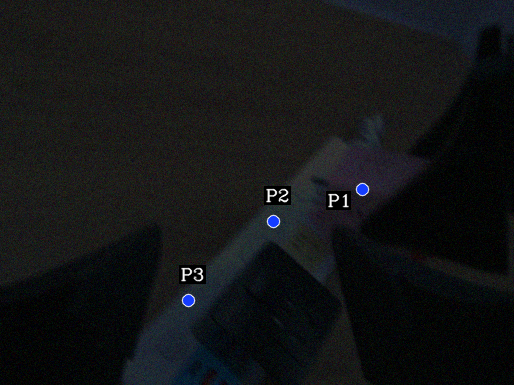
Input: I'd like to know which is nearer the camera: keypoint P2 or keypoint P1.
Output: keypoint P1
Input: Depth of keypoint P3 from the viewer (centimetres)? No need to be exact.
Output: 21
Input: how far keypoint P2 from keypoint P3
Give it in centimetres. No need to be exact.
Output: 10
